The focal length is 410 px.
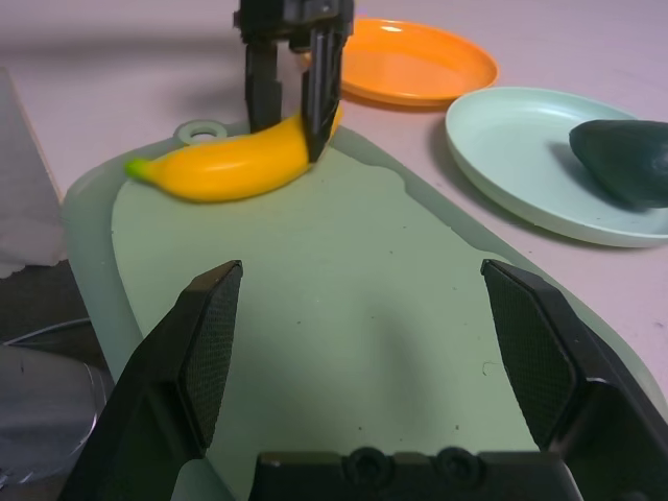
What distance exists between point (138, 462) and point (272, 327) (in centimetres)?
12.6

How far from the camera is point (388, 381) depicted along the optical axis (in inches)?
7.15

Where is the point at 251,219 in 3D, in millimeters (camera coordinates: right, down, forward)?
(-47, -18, 248)

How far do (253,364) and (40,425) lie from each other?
11.59 inches

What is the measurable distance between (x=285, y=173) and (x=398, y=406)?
0.15m

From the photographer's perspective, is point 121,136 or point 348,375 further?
point 121,136

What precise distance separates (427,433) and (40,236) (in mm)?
1259

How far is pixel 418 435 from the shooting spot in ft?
0.54

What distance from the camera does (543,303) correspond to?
9.4 centimetres

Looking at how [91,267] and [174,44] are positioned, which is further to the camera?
[174,44]

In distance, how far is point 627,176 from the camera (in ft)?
0.85

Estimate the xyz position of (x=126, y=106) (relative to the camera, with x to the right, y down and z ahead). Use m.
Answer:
(-0.160, -0.113, 0.323)

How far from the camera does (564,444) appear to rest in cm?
8.1

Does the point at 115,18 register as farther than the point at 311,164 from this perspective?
Yes

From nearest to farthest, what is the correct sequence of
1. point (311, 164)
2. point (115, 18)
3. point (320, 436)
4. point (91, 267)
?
point (320, 436)
point (91, 267)
point (311, 164)
point (115, 18)

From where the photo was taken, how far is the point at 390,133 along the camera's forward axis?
336mm

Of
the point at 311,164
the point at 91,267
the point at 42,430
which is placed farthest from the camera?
the point at 42,430

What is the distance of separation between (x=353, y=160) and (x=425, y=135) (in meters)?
0.08

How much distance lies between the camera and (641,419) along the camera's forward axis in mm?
66

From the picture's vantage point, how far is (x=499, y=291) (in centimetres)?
11.4

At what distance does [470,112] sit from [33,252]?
48.42 inches

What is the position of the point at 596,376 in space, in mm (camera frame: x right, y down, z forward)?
(48, 23, 74)

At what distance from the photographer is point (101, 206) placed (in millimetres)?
246
